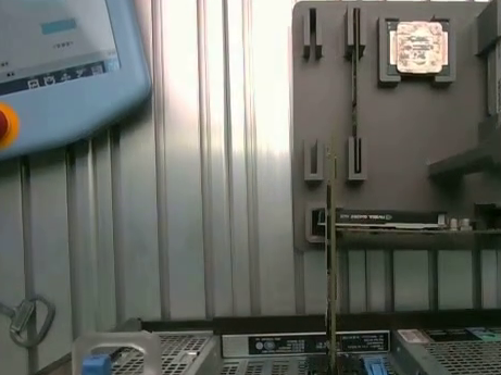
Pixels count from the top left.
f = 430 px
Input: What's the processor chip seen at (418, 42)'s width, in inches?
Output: Looks like 1.9 in.
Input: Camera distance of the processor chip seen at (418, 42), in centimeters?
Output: Depth: 35.7 cm.
